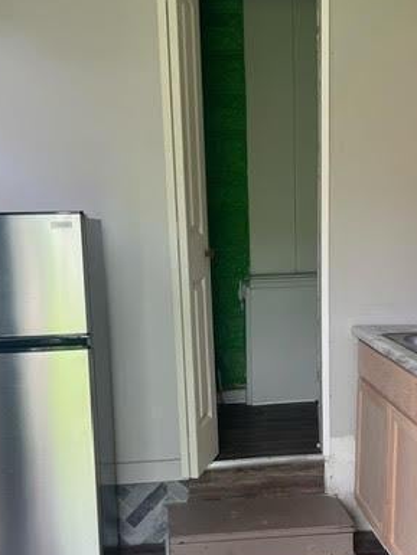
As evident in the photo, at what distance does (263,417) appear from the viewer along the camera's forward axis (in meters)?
3.65

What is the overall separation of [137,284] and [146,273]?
0.06m

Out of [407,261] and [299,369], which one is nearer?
[407,261]

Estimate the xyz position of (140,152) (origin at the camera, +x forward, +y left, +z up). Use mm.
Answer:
(2724, 291, 535)

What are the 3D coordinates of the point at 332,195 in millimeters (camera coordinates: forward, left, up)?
(2817, -552, 364)

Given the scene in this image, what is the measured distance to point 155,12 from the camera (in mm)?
2684

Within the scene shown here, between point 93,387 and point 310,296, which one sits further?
point 310,296

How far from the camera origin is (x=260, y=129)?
4021 mm

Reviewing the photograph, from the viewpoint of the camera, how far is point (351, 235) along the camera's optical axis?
2834 millimetres

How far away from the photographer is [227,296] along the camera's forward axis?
409 centimetres

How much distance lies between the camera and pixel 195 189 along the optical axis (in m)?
2.82

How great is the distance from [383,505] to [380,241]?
1.14m

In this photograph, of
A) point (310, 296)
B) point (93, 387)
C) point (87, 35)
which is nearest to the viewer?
point (93, 387)

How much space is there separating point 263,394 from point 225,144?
1600mm

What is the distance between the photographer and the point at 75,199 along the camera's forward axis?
2720 millimetres

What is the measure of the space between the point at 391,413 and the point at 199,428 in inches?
33.5

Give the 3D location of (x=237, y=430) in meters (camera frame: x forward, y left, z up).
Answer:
(3.38, -0.16, -0.84)

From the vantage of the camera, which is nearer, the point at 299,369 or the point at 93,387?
the point at 93,387

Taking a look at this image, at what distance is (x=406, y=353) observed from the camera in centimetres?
225

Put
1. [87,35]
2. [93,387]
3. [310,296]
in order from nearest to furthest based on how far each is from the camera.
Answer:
[93,387]
[87,35]
[310,296]

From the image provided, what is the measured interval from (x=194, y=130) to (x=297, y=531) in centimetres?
177

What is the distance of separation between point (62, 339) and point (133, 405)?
82 centimetres

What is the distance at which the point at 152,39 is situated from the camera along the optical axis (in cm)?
269
